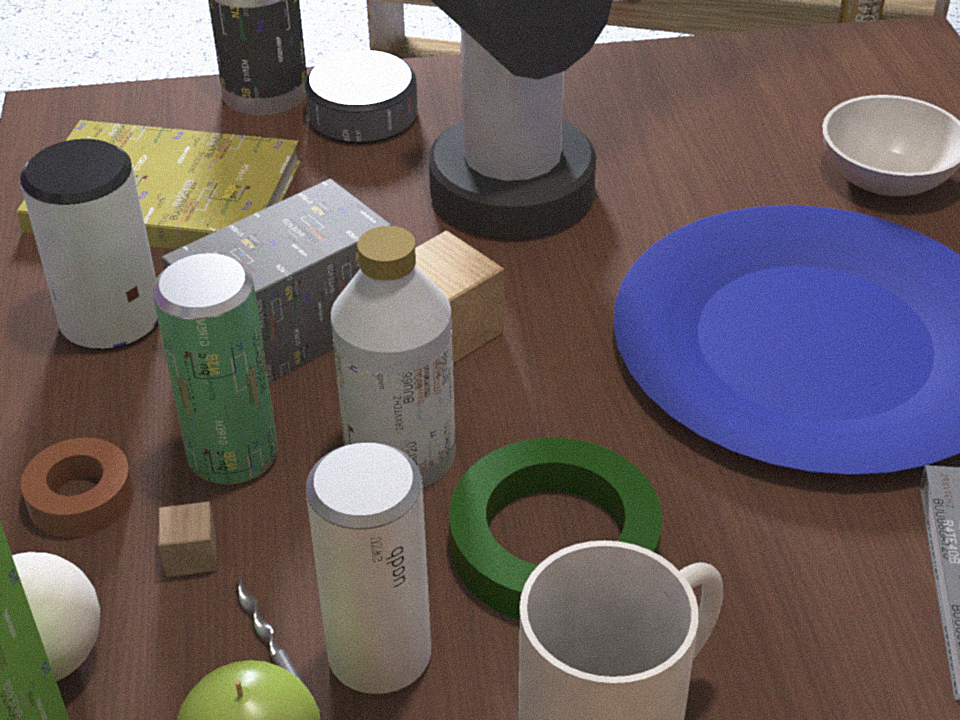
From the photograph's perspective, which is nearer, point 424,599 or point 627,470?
point 424,599

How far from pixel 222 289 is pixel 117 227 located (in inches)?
5.68

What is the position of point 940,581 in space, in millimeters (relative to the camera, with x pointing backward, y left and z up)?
(-780, -247, -119)

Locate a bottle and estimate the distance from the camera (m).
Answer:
(395, 355), 0.766 m

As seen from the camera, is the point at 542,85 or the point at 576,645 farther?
the point at 542,85

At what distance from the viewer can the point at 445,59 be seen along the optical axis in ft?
3.91

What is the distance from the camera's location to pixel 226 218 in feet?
3.29

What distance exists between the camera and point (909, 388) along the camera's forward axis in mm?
891

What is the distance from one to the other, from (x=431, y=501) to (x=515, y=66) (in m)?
0.28

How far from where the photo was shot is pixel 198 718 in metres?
0.66

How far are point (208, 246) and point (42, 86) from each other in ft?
5.25

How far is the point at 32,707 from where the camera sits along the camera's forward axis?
672 mm

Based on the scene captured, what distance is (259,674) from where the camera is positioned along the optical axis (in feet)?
2.20

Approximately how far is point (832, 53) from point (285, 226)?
52.9 cm

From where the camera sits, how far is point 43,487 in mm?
817

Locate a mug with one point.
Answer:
(612,633)

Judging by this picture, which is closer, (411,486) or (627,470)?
(411,486)

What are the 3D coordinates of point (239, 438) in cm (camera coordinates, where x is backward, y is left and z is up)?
(-81.6, 13.5, -4.4)

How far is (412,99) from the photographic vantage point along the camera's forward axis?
1103 mm
